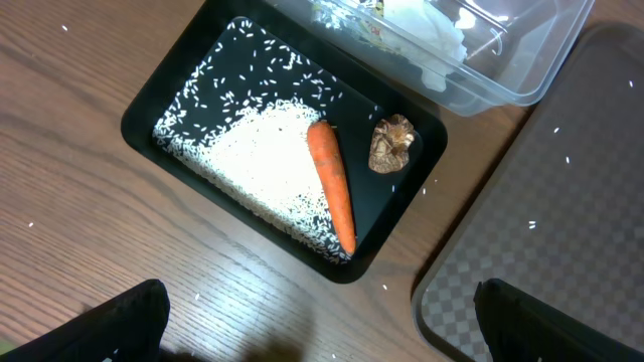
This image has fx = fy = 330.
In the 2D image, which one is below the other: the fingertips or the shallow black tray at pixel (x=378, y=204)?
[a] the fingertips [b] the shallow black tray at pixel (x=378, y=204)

a

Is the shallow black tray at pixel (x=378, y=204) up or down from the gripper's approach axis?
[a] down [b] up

a

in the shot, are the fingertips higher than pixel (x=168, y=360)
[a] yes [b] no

a

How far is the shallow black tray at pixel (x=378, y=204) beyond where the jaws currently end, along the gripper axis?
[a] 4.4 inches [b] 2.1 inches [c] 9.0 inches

c

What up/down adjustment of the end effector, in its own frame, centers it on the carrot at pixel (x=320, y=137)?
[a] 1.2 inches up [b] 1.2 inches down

b

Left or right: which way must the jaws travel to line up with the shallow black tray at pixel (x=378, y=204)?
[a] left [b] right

b

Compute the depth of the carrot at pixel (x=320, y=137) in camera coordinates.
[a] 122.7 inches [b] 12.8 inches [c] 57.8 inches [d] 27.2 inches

b

